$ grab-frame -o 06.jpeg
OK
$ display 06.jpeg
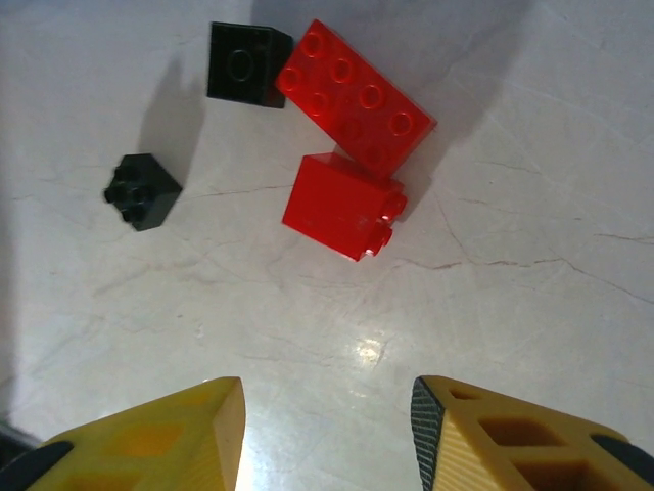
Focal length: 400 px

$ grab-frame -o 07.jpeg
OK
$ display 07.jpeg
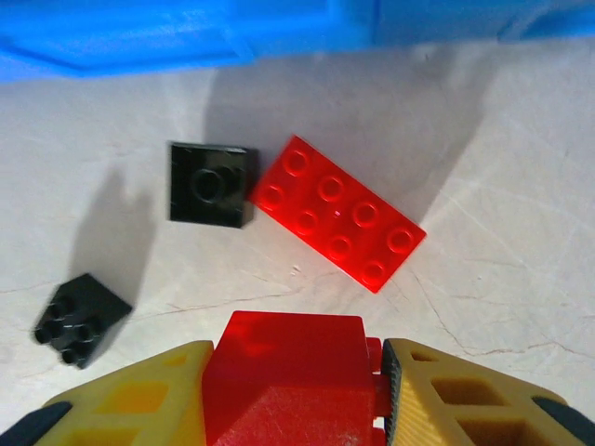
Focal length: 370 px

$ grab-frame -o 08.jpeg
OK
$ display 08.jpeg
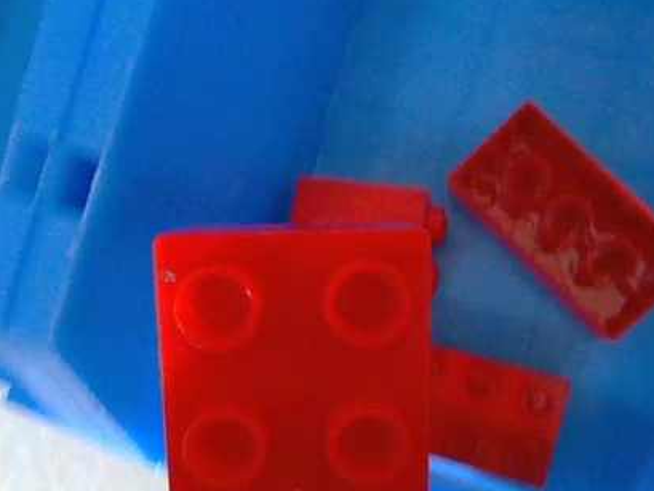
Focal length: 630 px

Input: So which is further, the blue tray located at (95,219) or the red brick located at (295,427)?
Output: the blue tray
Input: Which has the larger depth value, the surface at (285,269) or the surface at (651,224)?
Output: the surface at (651,224)
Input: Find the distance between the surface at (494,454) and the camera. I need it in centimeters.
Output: 17.4 cm
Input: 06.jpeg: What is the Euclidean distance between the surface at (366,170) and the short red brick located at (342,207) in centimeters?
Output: 2.2 cm
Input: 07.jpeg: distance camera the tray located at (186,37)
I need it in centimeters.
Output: 11.0 cm
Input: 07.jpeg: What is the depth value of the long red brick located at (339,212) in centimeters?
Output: 13.9 cm
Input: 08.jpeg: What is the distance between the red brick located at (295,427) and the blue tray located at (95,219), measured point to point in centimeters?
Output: 6.2 cm
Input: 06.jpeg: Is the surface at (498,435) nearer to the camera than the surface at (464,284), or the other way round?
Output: the surface at (498,435)
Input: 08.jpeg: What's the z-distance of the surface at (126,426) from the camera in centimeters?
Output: 14.1 cm
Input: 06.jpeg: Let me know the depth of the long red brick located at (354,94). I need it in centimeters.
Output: 16.0 cm
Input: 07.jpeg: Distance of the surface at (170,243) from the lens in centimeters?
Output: 17.5 cm
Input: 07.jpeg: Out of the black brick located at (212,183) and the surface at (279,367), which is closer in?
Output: the surface at (279,367)
